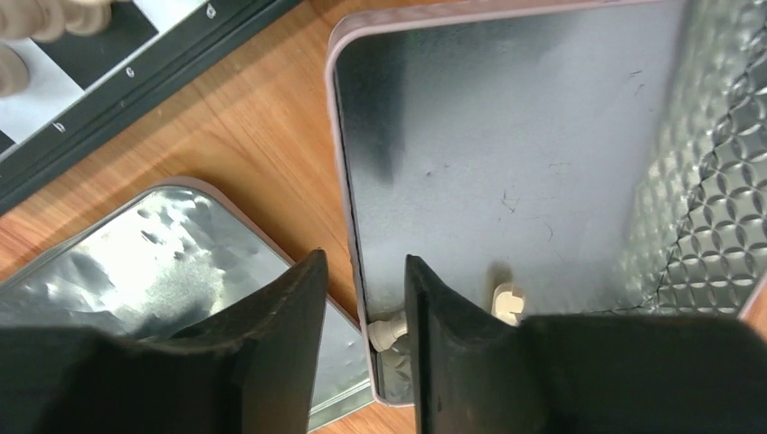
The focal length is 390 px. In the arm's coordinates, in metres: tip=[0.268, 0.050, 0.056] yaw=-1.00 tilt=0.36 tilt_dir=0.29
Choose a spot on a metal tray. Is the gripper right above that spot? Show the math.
Metal tray: at (166, 262)
Spot straight below the gripper: (359, 211)
Offset right in the picture ≈ -0.094 m
Offset up in the picture ≈ -0.022 m
Picture right, in the arm's axes = (cos(yaw), sin(yaw)) = (cos(-1.00), sin(-1.00)) = (0.540, -0.841)
Picture up, in the arm's axes = (-sin(yaw), cos(yaw)) = (0.841, 0.540)
Move = offset right × picture right + offset up × picture up = -0.094 × (0.540, -0.841) + (-0.022) × (0.841, 0.540) = (-0.069, 0.067) m
Goal = tip + move = (0.268, 0.050) + (-0.069, 0.067) = (0.199, 0.117) m
Length of the move = √((-0.069)² + 0.067²) = 0.096 m
Lined up (within 0.02 m)? 0.096 ≥ 0.02, so no
